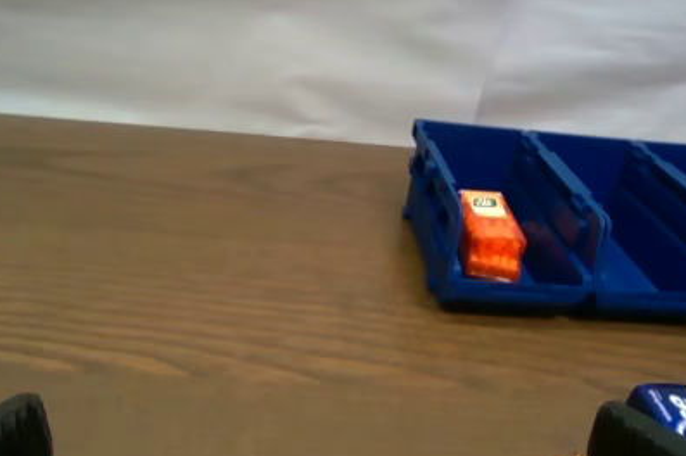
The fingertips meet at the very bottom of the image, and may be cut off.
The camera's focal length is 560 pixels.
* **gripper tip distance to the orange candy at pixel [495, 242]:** 13.2 in
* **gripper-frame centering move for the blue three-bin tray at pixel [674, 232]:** right by 10.2 in, down by 4.7 in
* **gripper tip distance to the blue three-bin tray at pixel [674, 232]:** 17.0 in
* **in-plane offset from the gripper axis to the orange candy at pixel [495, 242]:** right by 4.6 in, down by 4.5 in
